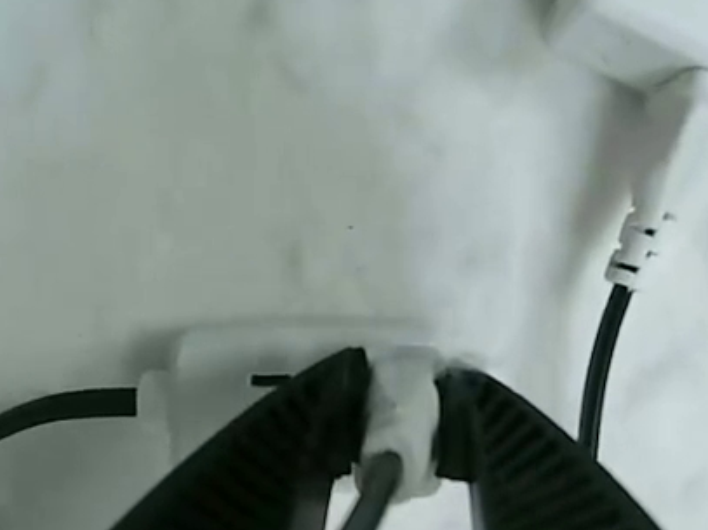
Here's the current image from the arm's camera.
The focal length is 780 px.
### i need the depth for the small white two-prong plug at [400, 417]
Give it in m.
The small white two-prong plug at [400, 417] sits about 0.123 m away.

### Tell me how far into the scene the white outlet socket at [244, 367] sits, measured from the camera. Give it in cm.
Depth: 15.6 cm.

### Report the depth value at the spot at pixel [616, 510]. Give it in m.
It's 0.094 m away.

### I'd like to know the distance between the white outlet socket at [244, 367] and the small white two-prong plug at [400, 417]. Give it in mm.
About 44 mm apart.

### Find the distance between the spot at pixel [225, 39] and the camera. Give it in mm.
Looks like 156 mm.

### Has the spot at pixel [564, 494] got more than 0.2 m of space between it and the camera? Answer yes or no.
no

